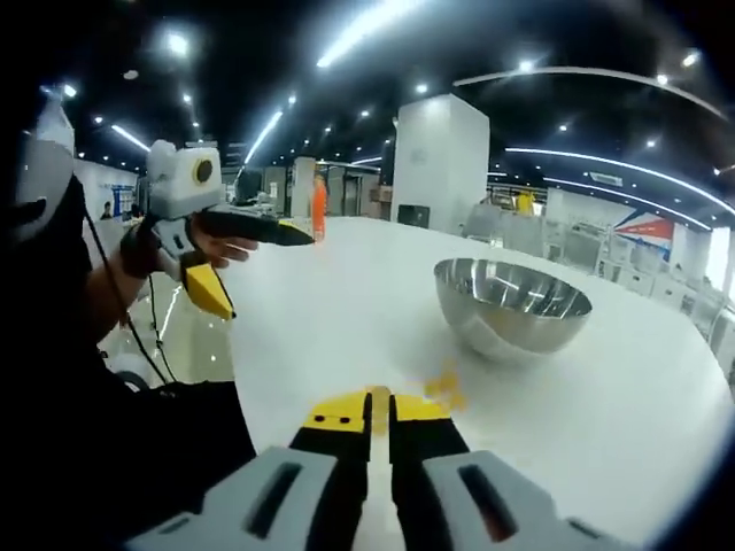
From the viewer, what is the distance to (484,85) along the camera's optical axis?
229.9cm

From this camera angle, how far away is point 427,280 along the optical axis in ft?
1.84

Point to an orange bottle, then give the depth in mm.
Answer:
(318, 207), 808 mm

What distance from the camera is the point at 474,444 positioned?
157 mm

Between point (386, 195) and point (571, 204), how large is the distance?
236.00 inches

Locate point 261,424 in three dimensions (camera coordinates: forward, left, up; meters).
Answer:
(0.160, 0.099, -0.123)

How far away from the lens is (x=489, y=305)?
0.632 ft

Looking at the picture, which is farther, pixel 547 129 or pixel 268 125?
pixel 268 125

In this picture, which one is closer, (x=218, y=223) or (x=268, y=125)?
(x=218, y=223)

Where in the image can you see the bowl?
[512,305]

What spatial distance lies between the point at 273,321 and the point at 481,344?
10.69 inches

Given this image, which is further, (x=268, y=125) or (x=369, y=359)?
(x=268, y=125)

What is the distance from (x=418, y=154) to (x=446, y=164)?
20.71 inches

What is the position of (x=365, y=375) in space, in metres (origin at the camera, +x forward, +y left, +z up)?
(0.242, 0.013, -0.104)

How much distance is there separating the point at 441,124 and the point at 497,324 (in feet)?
10.99

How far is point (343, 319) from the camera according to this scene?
0.35 meters

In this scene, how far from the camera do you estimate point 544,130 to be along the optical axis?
2922 mm

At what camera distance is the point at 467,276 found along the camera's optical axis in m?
0.34

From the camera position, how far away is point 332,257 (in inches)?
27.01
